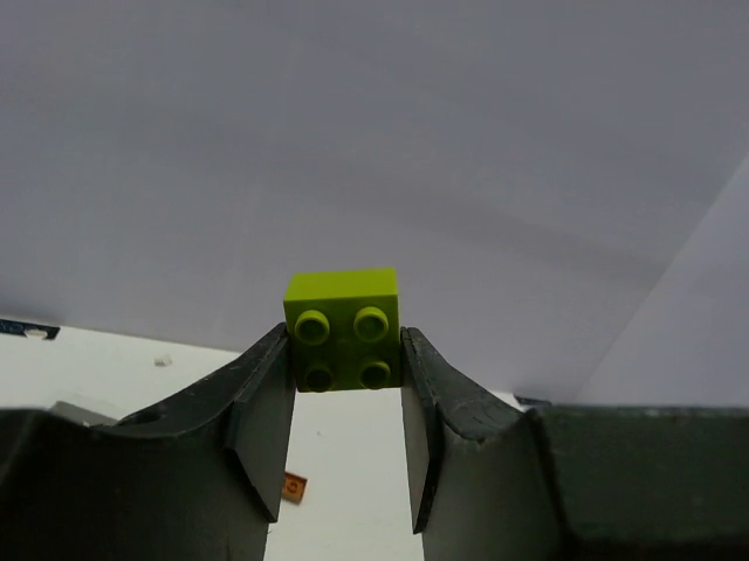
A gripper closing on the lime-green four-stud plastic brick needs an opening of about 0.031 meters.
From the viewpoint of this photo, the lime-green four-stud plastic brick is 0.125 meters away.
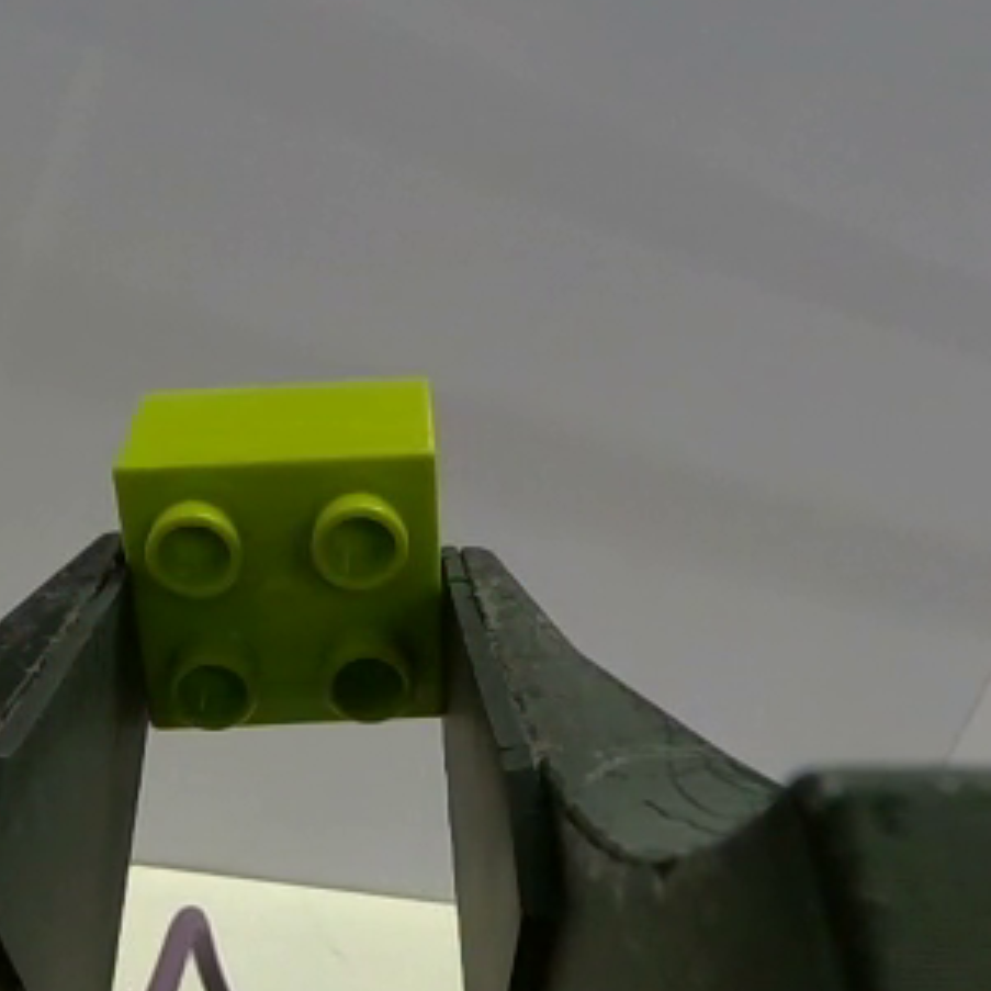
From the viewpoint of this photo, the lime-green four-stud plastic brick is 0.125 meters away.
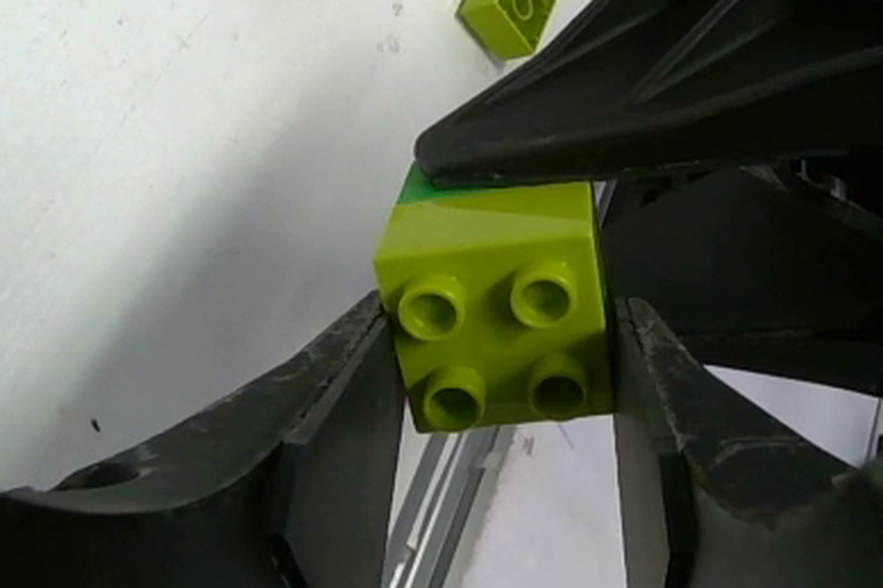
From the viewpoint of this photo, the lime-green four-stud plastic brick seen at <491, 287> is 0.127 meters away.
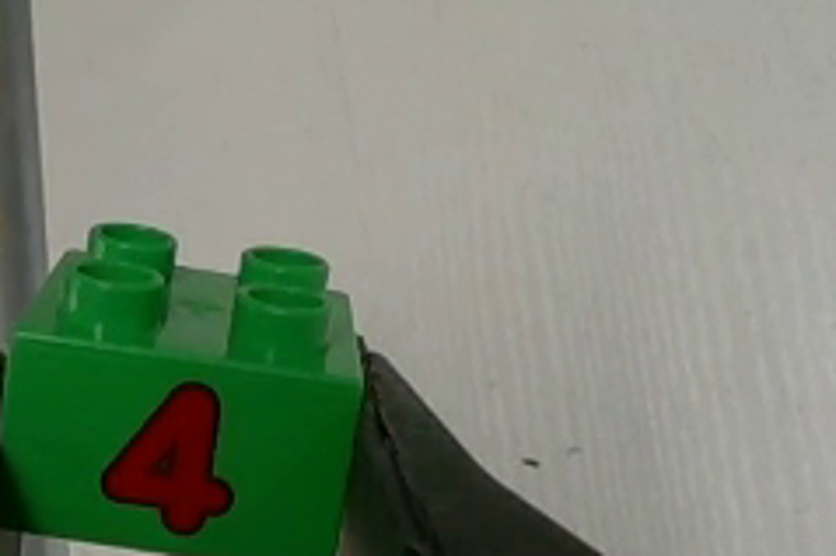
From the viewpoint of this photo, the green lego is 0.122 meters away.
